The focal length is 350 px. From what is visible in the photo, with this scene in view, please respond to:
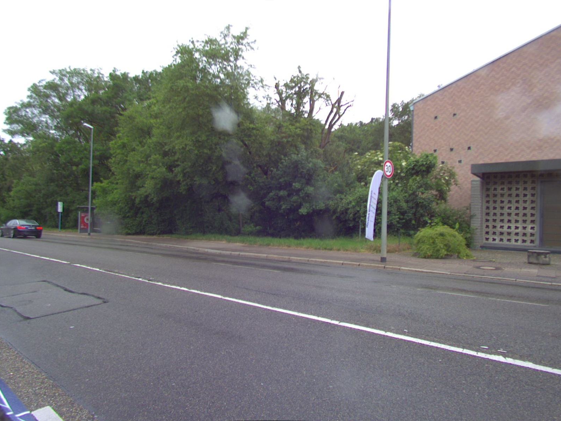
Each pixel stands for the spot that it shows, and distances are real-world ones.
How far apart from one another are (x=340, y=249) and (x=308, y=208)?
427 cm

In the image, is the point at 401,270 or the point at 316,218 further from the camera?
the point at 316,218

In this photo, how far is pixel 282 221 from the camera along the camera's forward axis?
21.0m

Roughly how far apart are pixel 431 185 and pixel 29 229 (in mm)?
27867

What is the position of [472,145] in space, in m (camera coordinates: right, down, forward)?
(11.52, -3.82, 21.33)

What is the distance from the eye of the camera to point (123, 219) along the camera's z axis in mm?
32841

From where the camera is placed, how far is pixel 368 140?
57.7 m

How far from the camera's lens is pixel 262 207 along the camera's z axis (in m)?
23.7

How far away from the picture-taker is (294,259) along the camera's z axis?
13568mm

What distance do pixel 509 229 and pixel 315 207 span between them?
952 centimetres

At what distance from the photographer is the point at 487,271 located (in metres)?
10.4

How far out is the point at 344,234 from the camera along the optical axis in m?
20.6

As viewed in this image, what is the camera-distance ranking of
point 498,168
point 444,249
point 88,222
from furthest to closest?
point 88,222 > point 498,168 > point 444,249

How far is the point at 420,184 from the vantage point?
17.4 metres

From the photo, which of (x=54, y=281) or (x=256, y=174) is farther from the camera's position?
(x=256, y=174)

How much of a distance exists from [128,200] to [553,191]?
2973 cm

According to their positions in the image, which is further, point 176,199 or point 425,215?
point 176,199

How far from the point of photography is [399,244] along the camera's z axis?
1612cm

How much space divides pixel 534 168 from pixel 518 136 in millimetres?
5383

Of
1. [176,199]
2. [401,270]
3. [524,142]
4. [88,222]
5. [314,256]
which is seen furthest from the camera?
[88,222]

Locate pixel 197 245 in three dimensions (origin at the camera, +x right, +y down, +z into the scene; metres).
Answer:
(-5.14, 2.08, 21.44)

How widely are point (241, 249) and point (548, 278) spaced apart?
12.2m

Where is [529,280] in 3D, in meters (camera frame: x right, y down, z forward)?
(6.30, 1.73, 9.02)
